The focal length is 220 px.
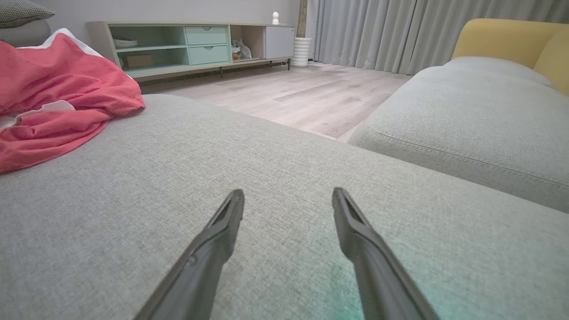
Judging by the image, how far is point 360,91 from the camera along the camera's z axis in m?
2.00

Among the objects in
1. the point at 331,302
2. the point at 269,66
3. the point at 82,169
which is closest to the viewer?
the point at 331,302

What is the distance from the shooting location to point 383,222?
0.13m

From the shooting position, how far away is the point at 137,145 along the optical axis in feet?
0.68

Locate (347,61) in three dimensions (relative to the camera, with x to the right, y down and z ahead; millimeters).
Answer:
(972, -1798, 3356)

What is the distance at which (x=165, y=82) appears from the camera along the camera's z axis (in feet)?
6.73

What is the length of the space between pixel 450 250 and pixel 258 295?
0.342 feet

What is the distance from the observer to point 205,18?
6.939 ft

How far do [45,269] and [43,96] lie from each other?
218 millimetres

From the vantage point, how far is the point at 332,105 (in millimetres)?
1644

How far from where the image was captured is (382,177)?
0.598 feet

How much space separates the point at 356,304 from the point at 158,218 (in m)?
0.11

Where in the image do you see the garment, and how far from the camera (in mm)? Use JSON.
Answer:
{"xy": [57, 102], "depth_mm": 209}

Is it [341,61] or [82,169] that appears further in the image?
[341,61]

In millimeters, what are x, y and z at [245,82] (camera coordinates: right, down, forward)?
(-395, -968, 2202)

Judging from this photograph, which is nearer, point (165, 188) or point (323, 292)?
point (323, 292)

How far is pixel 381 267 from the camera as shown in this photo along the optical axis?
64 mm

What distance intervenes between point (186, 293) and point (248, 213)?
2.92 inches

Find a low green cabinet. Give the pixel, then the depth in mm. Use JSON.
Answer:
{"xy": [195, 44], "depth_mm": 1815}
